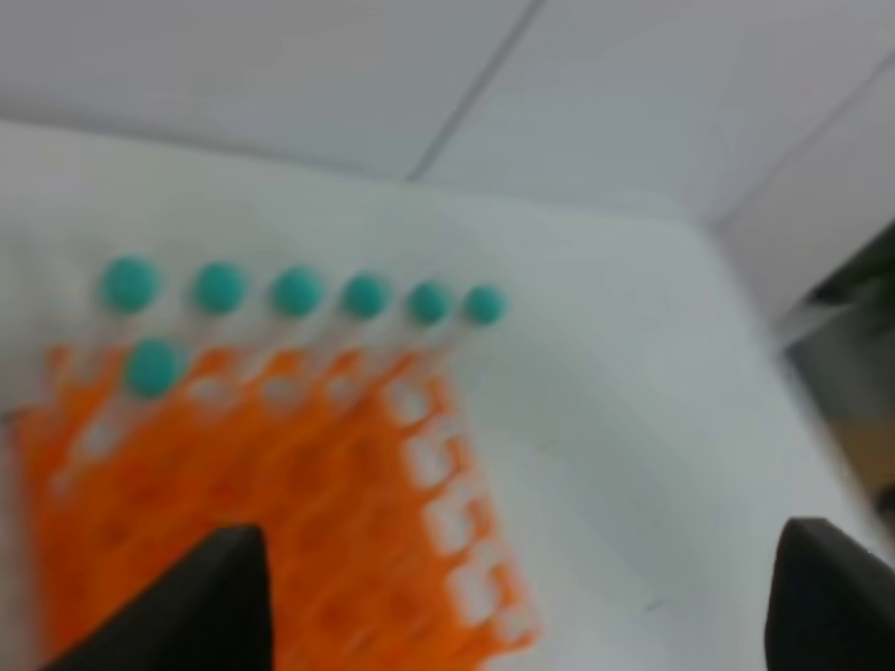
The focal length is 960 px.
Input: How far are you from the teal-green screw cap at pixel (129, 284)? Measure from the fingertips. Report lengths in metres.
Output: 0.314
